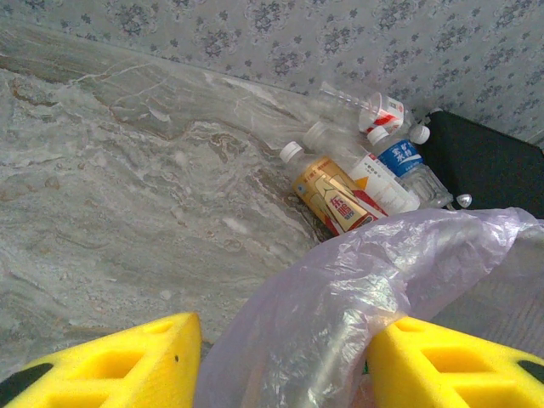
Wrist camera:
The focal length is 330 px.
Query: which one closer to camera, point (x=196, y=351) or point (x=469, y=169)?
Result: point (x=196, y=351)
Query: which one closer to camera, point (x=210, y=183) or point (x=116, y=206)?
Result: point (x=116, y=206)
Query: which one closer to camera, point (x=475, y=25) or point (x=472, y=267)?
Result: point (x=472, y=267)
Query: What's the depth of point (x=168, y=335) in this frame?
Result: 0.075 metres
